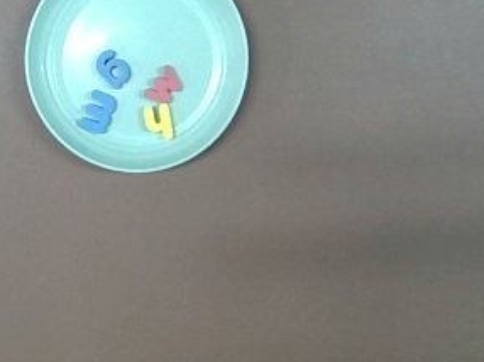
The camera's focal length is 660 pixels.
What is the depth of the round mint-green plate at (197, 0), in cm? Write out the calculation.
Physical span ~ 20.0 cm
Edge pixels: (24, 60), (249, 60)
Apparent span = 249 - 24 = 225 px
Distance = focal length * physical span / apparent span = 660 * 20.0 / 225 = 58.7 cm
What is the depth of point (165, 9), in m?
0.592
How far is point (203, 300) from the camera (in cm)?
64.6
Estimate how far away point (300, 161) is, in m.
0.624
